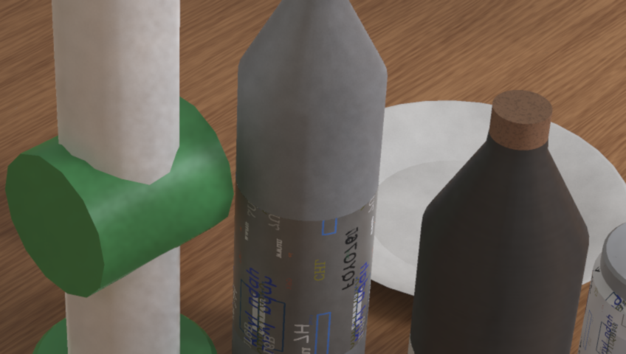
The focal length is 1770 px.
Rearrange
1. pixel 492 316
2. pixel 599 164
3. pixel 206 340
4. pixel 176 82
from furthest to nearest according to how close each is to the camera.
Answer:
pixel 599 164 → pixel 206 340 → pixel 176 82 → pixel 492 316

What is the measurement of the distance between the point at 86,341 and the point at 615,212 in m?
0.426

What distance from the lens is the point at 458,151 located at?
136.8cm

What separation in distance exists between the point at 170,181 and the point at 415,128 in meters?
0.399

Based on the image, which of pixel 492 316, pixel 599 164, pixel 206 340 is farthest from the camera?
pixel 599 164

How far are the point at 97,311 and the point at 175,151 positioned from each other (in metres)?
0.115

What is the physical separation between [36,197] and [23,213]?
24 millimetres

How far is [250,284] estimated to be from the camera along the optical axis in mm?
1099

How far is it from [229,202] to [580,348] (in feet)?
0.822

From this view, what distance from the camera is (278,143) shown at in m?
1.022

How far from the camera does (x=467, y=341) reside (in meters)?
0.920

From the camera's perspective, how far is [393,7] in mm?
1549

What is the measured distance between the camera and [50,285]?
1.231 meters

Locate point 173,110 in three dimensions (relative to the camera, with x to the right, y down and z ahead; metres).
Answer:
(-0.079, -0.037, 0.993)

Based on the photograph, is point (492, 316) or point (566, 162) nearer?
point (492, 316)

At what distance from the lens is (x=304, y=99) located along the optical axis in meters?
1.004

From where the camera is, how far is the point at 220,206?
1045mm

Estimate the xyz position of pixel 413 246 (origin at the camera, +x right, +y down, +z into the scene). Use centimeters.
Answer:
(7.3, 5.0, 127.7)

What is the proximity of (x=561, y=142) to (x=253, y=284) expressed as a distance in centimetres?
36.1

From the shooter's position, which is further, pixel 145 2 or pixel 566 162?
pixel 566 162

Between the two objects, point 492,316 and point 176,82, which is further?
point 176,82

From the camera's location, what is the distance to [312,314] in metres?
1.096

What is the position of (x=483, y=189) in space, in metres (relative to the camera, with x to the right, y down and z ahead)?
(0.086, 0.007, 0.890)
